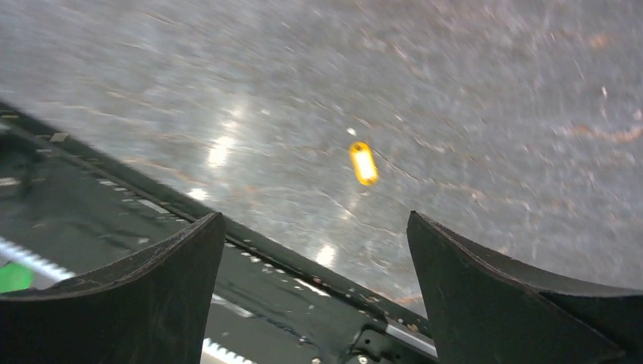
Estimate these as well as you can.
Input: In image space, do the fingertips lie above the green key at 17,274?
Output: yes
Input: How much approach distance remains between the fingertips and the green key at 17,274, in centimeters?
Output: 7.4 cm
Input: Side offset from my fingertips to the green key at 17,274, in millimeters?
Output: 342 mm left
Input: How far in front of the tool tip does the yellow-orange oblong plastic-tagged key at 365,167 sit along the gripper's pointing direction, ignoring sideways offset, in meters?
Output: 0.161 m
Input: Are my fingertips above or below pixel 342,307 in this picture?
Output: above
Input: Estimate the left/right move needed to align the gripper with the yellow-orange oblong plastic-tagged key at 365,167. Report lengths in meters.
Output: 0.053 m right
